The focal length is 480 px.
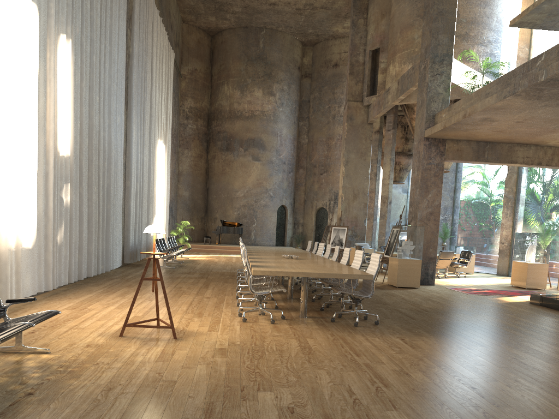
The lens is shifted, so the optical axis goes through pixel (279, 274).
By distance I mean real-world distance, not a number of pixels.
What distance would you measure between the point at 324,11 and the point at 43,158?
1919 centimetres

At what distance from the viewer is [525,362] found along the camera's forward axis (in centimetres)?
519

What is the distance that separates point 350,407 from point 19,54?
6.49 metres

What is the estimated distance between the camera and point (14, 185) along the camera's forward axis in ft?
22.0

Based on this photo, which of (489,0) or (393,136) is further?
(393,136)

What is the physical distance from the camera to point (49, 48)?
7692mm

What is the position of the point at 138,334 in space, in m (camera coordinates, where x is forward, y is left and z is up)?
(5.60, 1.65, -0.70)

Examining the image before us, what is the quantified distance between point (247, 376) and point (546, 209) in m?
34.8

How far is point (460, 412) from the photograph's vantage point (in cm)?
361

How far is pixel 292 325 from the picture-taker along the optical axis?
6.57 m

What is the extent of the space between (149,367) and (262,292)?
99.5 inches

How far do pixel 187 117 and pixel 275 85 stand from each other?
4908mm

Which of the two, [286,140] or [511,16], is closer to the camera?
[511,16]

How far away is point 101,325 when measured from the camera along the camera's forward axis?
5.94m

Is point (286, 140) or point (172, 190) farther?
point (286, 140)

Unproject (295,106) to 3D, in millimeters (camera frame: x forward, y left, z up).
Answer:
(26306, -853, 9230)

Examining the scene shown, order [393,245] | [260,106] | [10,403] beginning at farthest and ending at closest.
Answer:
[393,245]
[260,106]
[10,403]

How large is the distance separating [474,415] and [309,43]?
26.8 m

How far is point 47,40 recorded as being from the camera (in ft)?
25.2

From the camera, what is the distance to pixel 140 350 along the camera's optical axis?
489 centimetres

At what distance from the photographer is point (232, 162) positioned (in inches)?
1002

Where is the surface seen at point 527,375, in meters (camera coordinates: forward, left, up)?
(4.69, -2.42, -0.99)

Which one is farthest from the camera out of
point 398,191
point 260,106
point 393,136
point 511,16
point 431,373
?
point 398,191
